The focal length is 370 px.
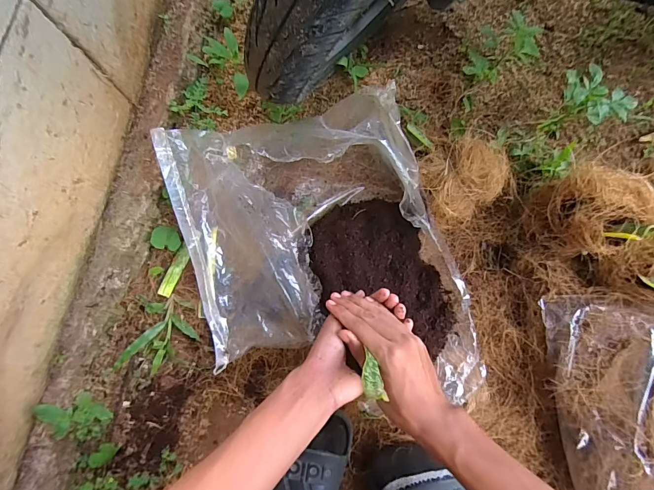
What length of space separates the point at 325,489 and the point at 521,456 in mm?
264

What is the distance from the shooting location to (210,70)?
0.58m

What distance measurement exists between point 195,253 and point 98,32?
304 millimetres

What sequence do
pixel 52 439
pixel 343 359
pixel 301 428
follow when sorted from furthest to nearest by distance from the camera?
1. pixel 52 439
2. pixel 343 359
3. pixel 301 428

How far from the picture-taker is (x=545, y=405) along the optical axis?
48.9cm

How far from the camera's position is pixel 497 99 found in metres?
0.60

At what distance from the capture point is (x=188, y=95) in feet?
1.61

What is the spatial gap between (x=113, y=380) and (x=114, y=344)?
0.05m

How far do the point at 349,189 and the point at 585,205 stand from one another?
0.30 meters

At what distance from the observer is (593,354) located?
1.476 feet

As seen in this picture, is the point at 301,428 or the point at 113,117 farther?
the point at 113,117

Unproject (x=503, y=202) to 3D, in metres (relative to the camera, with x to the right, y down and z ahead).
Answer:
(0.255, -0.062, 0.531)

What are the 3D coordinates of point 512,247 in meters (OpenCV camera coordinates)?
(0.265, 0.004, 0.525)

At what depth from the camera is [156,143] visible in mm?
500

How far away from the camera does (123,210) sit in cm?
53.0

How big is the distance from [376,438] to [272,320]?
0.698ft

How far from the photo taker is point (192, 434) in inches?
20.40

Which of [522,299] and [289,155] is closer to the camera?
[289,155]

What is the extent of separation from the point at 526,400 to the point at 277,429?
0.35m

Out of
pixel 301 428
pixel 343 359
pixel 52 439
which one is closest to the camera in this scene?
pixel 301 428

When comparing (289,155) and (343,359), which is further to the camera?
(289,155)

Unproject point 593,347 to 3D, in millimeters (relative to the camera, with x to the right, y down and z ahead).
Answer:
(328, 126, 453)

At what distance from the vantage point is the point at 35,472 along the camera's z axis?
46.3 centimetres
